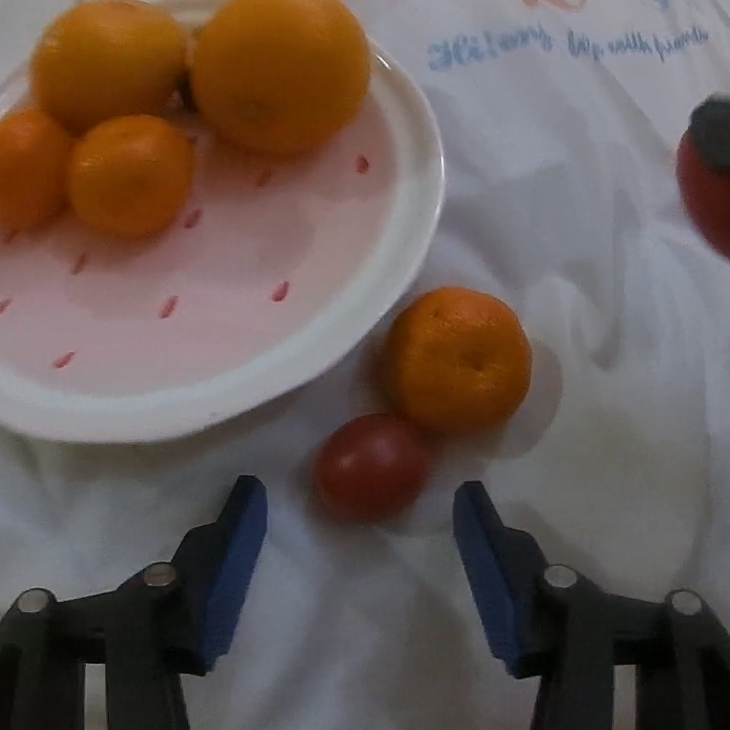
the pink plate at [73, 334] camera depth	122 mm
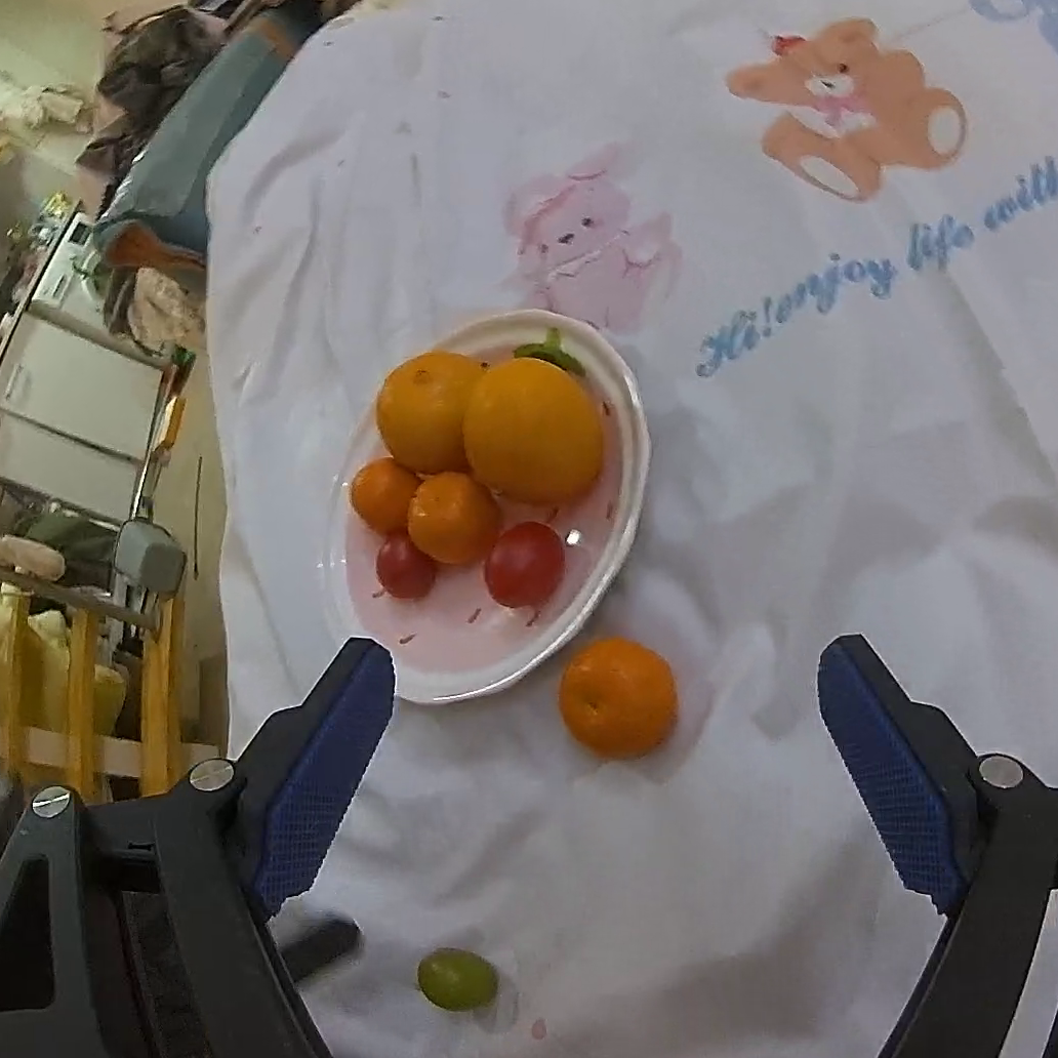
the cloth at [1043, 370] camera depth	179 mm
